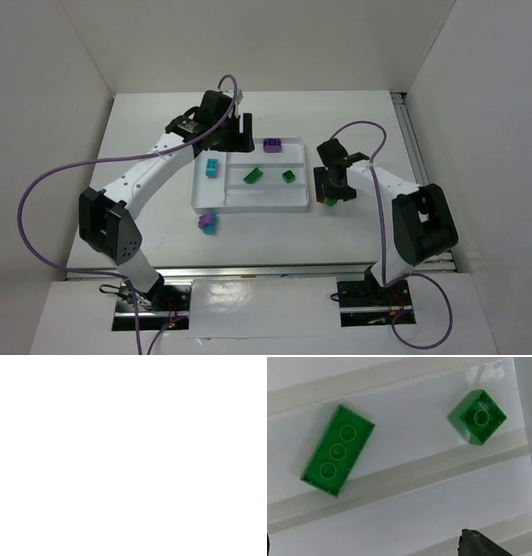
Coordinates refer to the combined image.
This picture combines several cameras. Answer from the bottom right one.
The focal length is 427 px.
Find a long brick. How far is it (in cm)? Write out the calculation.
Pixel: (338, 449)
Opposite edges: (318, 488), (357, 413)
Size in the image = sqrt((357 - 318)^2 + (488 - 413)^2) = 85 px
Real size: about 6.4 cm
Depth = focal length * real size / size in the image = 427 * 6.4 / 85 = 32.2 cm
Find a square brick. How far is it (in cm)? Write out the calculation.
Pixel: (476, 417)
Opposite edges: (461, 400), (494, 433)
Size in the image = sqrt((494 - 461)^2 + (433 - 400)^2) = 47 px
Real size: about 3.8 cm
Depth = focal length * real size / size in the image = 427 * 3.8 / 47 = 34.5 cm
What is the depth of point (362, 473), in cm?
34.2
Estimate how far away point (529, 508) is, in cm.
38.8
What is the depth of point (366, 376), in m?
0.331
